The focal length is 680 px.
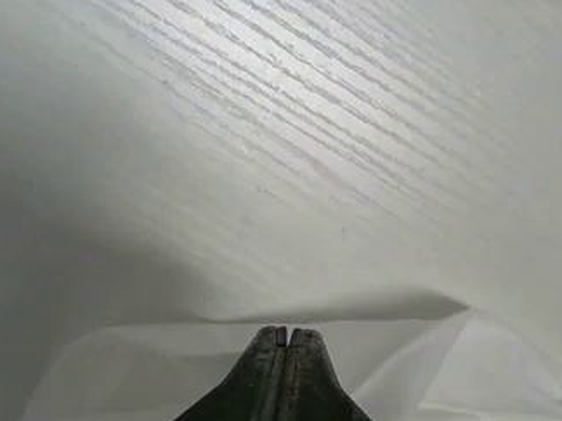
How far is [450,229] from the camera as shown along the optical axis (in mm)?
216

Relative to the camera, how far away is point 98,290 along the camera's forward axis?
0.196m

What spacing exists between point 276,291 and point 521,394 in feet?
0.326

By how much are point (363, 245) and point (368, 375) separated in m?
0.044

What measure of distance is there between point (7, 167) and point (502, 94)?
0.146m

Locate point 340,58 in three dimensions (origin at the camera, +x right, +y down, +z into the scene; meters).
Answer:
(0.017, -0.043, 0.199)

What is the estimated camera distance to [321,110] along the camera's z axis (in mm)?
201

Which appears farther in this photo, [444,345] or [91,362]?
[444,345]

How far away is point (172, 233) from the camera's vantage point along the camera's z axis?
0.649 ft

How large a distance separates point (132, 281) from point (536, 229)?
0.431 ft

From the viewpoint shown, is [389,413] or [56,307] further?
[389,413]

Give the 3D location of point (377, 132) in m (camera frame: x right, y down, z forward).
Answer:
(0.029, -0.023, 0.206)

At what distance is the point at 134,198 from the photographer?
19.4 centimetres

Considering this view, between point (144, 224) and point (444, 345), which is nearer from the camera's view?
point (144, 224)

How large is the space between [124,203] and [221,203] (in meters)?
0.027

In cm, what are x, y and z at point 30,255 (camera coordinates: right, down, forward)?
(-6.9, 1.3, 19.0)

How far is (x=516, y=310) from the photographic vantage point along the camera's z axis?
22.7cm

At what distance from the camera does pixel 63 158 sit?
188 mm

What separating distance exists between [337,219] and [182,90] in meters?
0.059

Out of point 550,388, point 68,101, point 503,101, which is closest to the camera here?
point 68,101

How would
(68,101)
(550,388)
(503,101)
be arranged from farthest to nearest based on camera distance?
(550,388) → (503,101) → (68,101)

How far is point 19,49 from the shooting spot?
181mm

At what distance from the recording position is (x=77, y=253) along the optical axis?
7.60 inches
